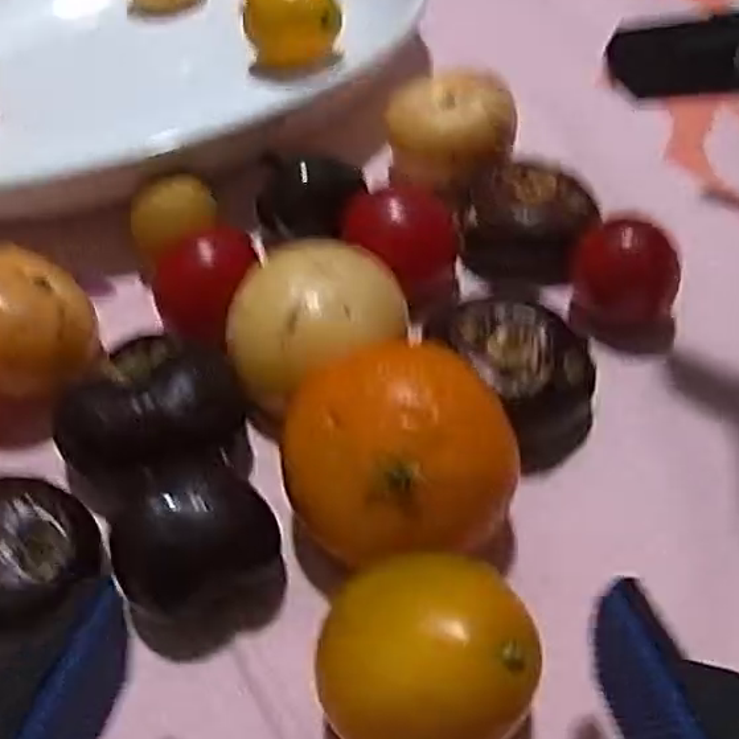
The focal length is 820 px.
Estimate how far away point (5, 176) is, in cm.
20.8
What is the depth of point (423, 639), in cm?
11.9
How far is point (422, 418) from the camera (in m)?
0.14
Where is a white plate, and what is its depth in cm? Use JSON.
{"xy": [53, 140], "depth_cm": 27.5}
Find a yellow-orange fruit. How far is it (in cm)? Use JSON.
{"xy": [426, 662], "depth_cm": 11.8}
